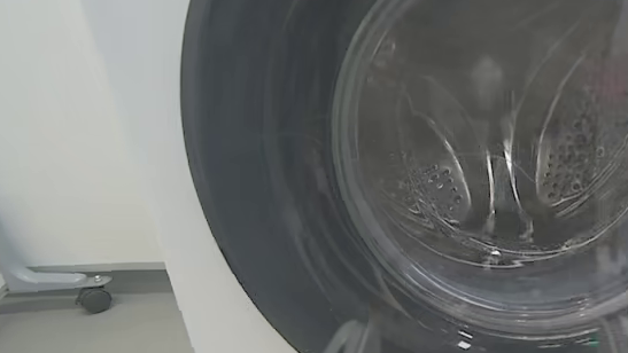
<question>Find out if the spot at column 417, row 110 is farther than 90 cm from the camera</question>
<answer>No.</answer>
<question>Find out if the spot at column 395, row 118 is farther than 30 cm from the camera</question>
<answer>Yes.</answer>
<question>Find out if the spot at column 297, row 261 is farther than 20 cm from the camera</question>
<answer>Yes.</answer>
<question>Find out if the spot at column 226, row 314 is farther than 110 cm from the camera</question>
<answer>No.</answer>
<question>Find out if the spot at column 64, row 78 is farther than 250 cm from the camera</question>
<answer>No.</answer>
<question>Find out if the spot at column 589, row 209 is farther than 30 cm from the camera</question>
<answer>Yes.</answer>
